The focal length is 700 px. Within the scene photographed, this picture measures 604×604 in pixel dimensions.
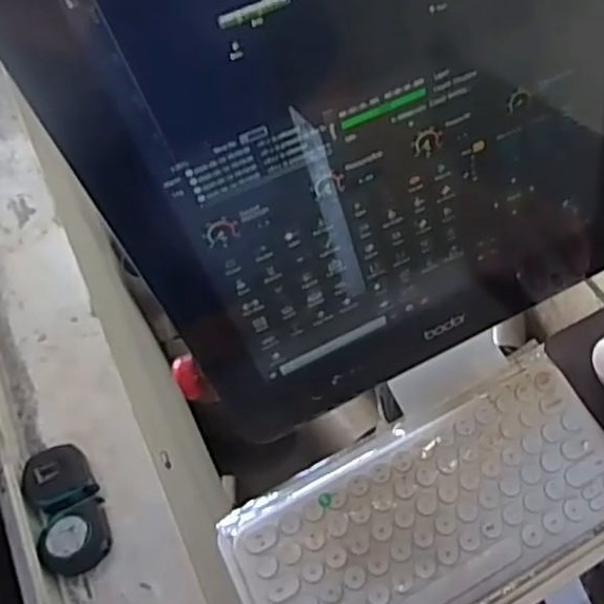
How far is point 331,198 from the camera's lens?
399 millimetres

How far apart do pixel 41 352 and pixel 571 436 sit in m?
0.823

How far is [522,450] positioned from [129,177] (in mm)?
349

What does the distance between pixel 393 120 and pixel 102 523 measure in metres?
0.713

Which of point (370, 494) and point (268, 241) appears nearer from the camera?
point (268, 241)

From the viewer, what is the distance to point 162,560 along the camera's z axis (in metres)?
0.880

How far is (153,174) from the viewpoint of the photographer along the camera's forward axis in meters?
0.351

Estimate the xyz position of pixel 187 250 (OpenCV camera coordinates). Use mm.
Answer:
(-58, -27, 388)

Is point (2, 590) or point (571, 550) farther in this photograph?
point (2, 590)

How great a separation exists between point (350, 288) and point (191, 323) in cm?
10.0

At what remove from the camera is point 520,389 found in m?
0.546

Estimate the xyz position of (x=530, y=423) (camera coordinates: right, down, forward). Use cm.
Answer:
(18.1, 9.6, 53.1)

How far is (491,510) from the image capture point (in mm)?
506

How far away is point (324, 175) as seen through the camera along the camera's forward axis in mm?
387

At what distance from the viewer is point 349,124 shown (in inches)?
14.62

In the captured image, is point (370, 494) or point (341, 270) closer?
point (341, 270)

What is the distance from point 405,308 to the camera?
0.487 metres

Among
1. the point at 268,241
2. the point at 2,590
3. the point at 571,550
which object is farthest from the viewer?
the point at 2,590

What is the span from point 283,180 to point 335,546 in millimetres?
279

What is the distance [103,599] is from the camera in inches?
35.05

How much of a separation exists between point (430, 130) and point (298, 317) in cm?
14.4

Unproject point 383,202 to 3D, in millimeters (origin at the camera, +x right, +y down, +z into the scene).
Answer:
(50, -58, 414)

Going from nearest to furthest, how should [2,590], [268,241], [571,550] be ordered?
[268,241]
[571,550]
[2,590]
